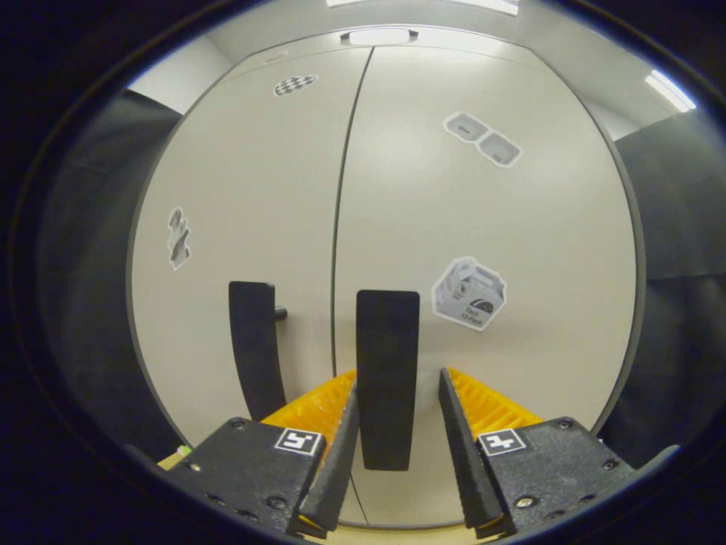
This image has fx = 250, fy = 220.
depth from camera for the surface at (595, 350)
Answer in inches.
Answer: 4.5 in.
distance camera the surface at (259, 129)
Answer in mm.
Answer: 171 mm.
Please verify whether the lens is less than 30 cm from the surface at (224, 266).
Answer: Yep.
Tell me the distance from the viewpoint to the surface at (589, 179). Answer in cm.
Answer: 12.1 cm.
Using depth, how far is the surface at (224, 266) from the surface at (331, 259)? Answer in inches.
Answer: 3.5 in.
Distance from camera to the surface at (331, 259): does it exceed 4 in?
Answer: Yep.
